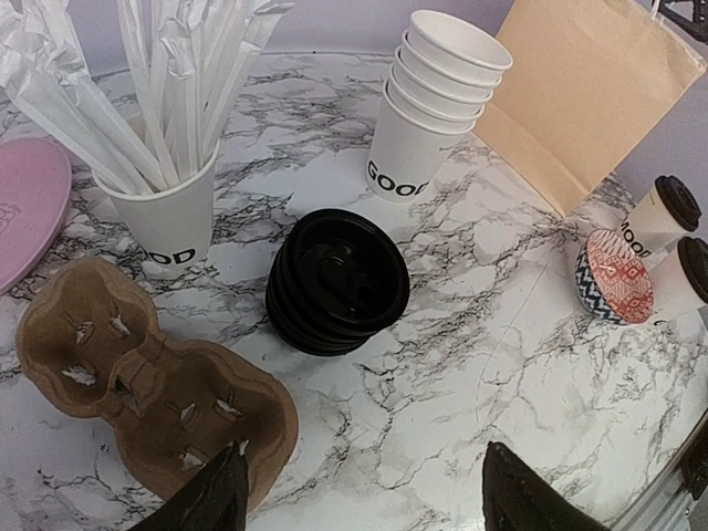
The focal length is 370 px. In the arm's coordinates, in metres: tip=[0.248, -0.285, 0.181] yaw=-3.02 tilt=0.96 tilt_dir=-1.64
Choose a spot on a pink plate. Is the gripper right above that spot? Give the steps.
Pink plate: pixel (35, 231)
Where the gripper would land: (302, 464)
Error right in the image ≈ -0.270 m
Error up in the image ≈ 0.162 m
Image right, in the arm's axes = (cos(yaw), sin(yaw)) = (cos(-3.02), sin(-3.02)) = (-0.993, -0.121)
Image up, in the arm's axes = (-sin(yaw), cos(yaw)) = (0.121, -0.993)
Move = error right × image right + error up × image up = -0.270 × (-0.993, -0.121) + 0.162 × (0.121, -0.993) = (0.288, -0.128) m
Goal = tip + move = (0.248, -0.285) + (0.288, -0.128) = (0.536, -0.413) m
Length of the move = √(0.288² + (-0.128)²) = 0.315 m
Lined up (within 0.02 m)? 0.315 ≥ 0.02, so no
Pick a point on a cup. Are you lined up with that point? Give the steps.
Cup: pixel (679, 277)
Where the gripper would land: (302, 464)
Error right in the image ≈ 0.396 m
Error up in the image ≈ 0.150 m
Image right, in the arm's axes = (cos(yaw), sin(yaw)) = (cos(-3.02), sin(-3.02)) = (-0.993, -0.121)
Image up, in the arm's axes = (-sin(yaw), cos(yaw)) = (0.121, -0.993)
Move = error right × image right + error up × image up = 0.396 × (-0.993, -0.121) + 0.150 × (0.121, -0.993) = (-0.375, -0.197) m
Goal = tip + move = (0.248, -0.285) + (-0.375, -0.197) = (-0.127, -0.482) m
Length of the move = √((-0.375)² + (-0.197)²) = 0.424 m
Lined up (within 0.02 m)? 0.424 ≥ 0.02, so no
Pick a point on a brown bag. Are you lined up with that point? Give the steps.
Brown bag: pixel (599, 72)
Where the gripper would land: (302, 464)
Error right in the image ≈ 0.259 m
Error up in the image ≈ 0.331 m
Image right, in the arm's axes = (cos(yaw), sin(yaw)) = (cos(-3.02), sin(-3.02)) = (-0.993, -0.121)
Image up, in the arm's axes = (-sin(yaw), cos(yaw)) = (0.121, -0.993)
Move = error right × image right + error up × image up = 0.259 × (-0.993, -0.121) + 0.331 × (0.121, -0.993) = (-0.217, -0.360) m
Goal = tip + move = (0.248, -0.285) + (-0.217, -0.360) = (0.031, -0.645) m
Length of the move = √((-0.217)² + (-0.360)²) = 0.420 m
Lined up (within 0.02 m)? 0.420 ≥ 0.02, so no
